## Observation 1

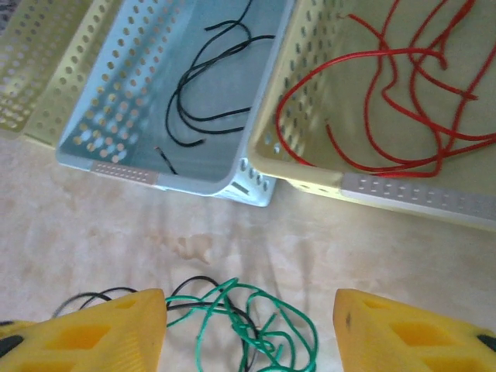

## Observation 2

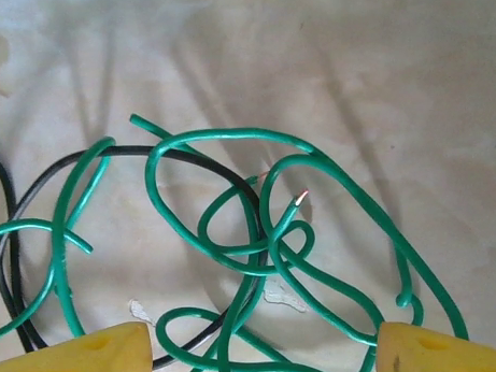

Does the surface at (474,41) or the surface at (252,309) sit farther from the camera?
The surface at (252,309).
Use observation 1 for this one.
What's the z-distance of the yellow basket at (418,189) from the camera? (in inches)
5.8in.
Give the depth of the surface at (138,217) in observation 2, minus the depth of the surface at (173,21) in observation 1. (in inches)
-9.1in.
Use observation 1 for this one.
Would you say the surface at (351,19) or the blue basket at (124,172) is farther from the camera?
The surface at (351,19).
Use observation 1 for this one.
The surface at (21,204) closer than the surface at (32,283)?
Nope.
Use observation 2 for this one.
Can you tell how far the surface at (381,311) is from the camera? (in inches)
5.0in.
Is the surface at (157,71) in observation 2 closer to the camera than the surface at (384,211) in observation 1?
Yep.
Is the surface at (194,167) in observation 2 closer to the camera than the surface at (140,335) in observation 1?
Nope.
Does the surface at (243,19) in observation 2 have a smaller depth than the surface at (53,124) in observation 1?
Yep.
